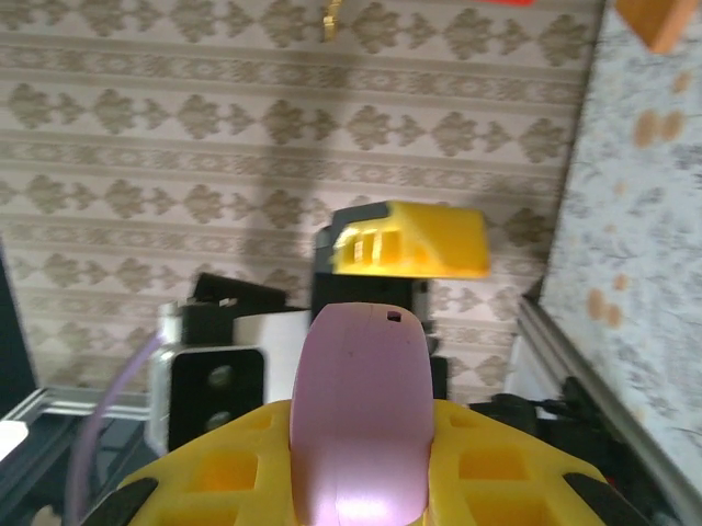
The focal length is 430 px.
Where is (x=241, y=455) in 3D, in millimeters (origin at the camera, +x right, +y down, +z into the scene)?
(-19, 32, 71)

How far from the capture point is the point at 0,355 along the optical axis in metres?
3.24

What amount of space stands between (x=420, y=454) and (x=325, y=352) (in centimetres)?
2.6

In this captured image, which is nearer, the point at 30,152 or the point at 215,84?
the point at 215,84

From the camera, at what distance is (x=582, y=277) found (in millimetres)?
547

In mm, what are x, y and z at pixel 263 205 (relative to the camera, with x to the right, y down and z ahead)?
(-153, -97, 727)

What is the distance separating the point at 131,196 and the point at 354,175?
38.5cm

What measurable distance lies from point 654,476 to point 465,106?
52.3 centimetres

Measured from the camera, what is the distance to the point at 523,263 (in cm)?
73.9

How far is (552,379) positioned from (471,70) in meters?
0.47

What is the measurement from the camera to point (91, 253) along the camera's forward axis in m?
0.77

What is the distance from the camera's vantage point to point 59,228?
0.75 meters

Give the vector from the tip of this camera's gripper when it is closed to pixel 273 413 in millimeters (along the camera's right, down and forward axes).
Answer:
(-17, -5, -8)

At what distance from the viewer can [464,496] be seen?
0.210 feet

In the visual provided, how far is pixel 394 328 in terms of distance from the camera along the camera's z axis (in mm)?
91

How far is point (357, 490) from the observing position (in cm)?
7.5

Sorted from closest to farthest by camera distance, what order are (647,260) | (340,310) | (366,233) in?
(340,310), (366,233), (647,260)

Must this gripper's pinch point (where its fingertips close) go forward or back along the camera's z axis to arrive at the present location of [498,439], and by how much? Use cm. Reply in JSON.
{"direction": "back", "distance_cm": 2.1}

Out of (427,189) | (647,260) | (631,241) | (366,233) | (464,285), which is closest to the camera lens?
(366,233)

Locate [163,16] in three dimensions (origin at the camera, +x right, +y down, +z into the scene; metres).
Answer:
(-0.283, -0.365, 0.629)

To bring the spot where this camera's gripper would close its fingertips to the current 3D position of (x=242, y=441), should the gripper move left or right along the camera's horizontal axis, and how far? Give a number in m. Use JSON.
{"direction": "left", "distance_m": 0.021}

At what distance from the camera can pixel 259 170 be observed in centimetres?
70.6

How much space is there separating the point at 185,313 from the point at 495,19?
639 mm

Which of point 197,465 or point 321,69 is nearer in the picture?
point 197,465

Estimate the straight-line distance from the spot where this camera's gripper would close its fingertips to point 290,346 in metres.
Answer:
0.11

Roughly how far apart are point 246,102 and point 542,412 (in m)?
0.62
